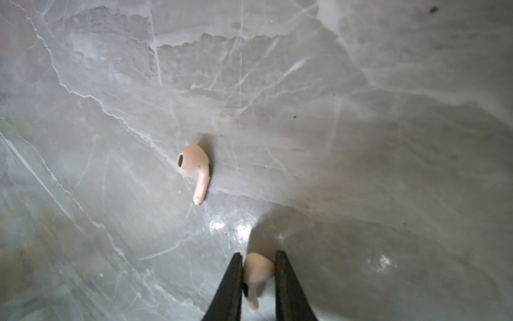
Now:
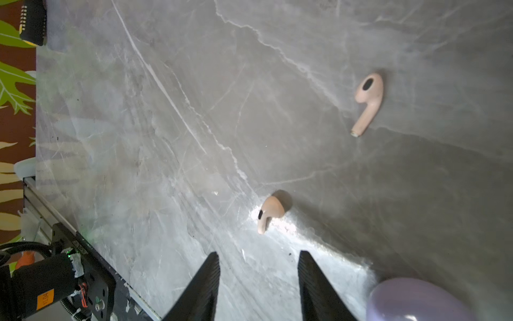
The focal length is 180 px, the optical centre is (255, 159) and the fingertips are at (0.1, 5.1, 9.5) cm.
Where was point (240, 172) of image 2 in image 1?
[117, 249]
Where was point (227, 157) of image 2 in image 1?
[103, 235]
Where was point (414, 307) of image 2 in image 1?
out of view
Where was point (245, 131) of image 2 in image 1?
[112, 205]
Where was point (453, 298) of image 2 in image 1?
out of view
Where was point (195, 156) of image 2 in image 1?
[75, 237]
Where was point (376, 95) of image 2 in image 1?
[197, 167]
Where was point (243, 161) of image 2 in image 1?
[117, 237]
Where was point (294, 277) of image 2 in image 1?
out of view
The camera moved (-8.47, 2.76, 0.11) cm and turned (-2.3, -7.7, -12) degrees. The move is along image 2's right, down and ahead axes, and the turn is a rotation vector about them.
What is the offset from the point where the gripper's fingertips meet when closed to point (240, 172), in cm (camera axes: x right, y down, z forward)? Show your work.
In image 1: (117, 249)
Lens distortion: small
With the camera's turn undone = (117, 249) rotated by (2.3, 7.7, 12) degrees = (141, 208)
Shift in x = 141 - 240 = -99 px
Pixels from centre = 141 - 255 = -114 px
Depth = (focal length * move right - pixels from centre * move ahead) / shift = (180 * (-8.47) - (-114) * 0.11) / (-99) = (-1524.6 - (-12.54)) / (-99) = -1512.06 / (-99) = 15.3 cm
Right of the camera = (x - centre x) * depth / focal length = (240 - 255) * 15.3 / 180 = -1.3 cm
Down from the camera = (y - centre y) * depth / focal length = (172 - 159) * 15.3 / 180 = 1.1 cm
Offset = (right, down, depth) - fingertips = (-1.3, 1.1, 15.3) - (0.1, 5.1, 9.5) = (-1.4, -4.0, 5.8) cm
Between the fingers? no
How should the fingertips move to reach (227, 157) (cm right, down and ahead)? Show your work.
In image 1: (103, 235)
Lens distortion: small
With the camera's turn undone = (103, 235) rotated by (2.3, 7.7, 12) degrees = (132, 193)
Shift in x = 132 - 227 = -95 px
Pixels from centre = 132 - 255 = -123 px
Depth = (focal length * move right - pixels from centre * move ahead) / shift = (180 * (-8.47) - (-123) * 0.11) / (-95) = (-1524.6 - (-13.53)) / (-95) = -1511.07 / (-95) = 15.9 cm
Right of the camera = (x - centre x) * depth / focal length = (227 - 255) * 15.9 / 180 = -2.5 cm
Down from the camera = (y - centre y) * depth / focal length = (157 - 159) * 15.9 / 180 = -0.2 cm
Offset = (right, down, depth) - fingertips = (-2.5, -0.2, 15.9) - (0.1, 5.1, 9.5) = (-2.6, -5.3, 6.4) cm
Between the fingers? no
